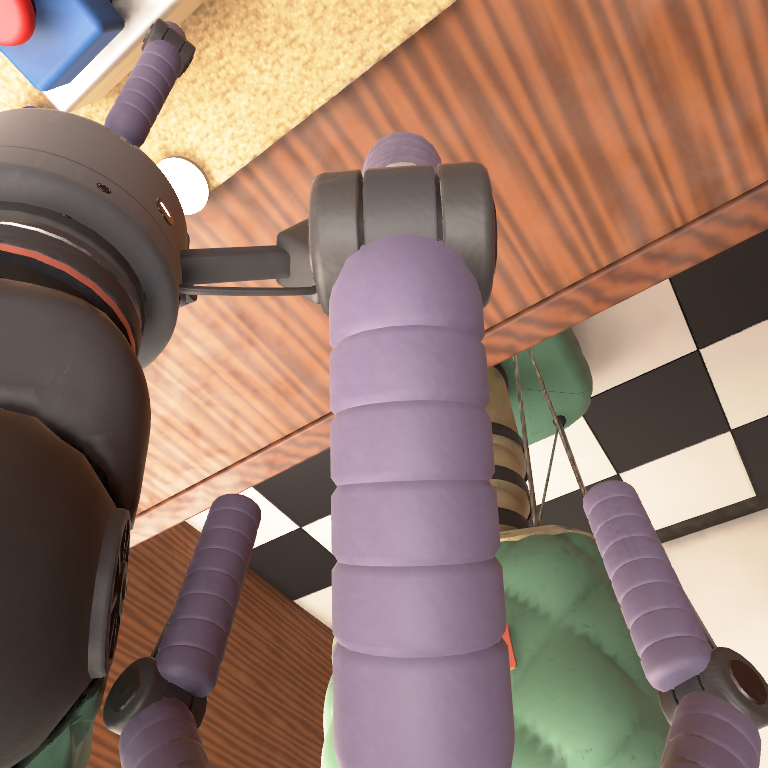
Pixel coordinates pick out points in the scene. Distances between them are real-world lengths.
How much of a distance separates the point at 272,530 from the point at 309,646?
0.507m

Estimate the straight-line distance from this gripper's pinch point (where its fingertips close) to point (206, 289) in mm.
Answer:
98

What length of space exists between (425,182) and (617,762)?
501 millimetres

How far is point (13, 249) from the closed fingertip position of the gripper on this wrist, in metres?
0.108

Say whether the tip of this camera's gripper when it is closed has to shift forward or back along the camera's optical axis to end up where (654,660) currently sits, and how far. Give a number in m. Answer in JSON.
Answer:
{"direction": "back", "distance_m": 0.024}

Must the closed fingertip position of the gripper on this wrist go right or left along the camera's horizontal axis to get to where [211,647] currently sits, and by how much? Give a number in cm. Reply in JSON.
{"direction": "left", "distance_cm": 4.4}

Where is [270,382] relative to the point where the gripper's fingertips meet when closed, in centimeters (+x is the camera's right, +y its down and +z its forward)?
(-11.0, -1.0, 36.1)

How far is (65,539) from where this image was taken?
0.094 meters

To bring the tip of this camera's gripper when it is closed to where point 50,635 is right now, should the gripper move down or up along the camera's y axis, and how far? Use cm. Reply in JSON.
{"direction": "down", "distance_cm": 3.2}

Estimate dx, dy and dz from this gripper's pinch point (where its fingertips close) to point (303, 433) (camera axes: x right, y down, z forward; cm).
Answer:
(-8.4, 3.9, 39.1)

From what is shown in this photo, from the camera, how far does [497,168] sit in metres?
0.378

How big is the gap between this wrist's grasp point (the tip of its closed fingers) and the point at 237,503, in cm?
5.3

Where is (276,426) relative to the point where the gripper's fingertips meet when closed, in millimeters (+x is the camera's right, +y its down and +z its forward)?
(-110, 32, 393)

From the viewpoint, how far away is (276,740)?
161.3cm

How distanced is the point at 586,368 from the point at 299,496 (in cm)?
89.5

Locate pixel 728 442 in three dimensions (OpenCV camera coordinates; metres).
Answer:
(0.913, 0.155, 1.454)

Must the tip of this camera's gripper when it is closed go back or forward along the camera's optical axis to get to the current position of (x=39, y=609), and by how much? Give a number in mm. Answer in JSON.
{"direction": "back", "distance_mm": 45}

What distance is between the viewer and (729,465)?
59.22 inches

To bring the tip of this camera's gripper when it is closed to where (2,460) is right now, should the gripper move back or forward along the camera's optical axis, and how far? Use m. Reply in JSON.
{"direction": "back", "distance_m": 0.041}

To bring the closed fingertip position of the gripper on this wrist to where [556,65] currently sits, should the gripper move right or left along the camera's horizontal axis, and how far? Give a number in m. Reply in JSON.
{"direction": "right", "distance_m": 0.100}
